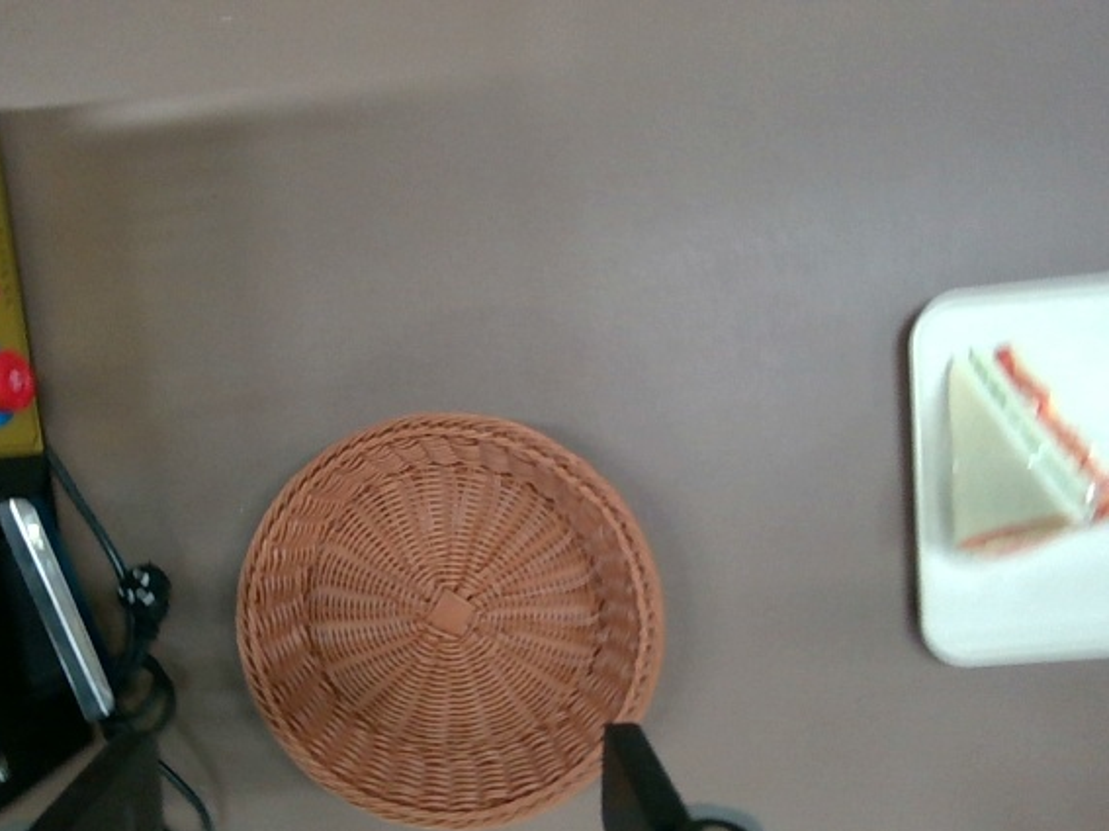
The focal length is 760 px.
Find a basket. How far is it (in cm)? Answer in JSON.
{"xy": [450, 616], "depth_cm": 55.8}
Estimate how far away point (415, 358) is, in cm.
55.4
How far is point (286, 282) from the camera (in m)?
0.554
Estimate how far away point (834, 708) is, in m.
0.565
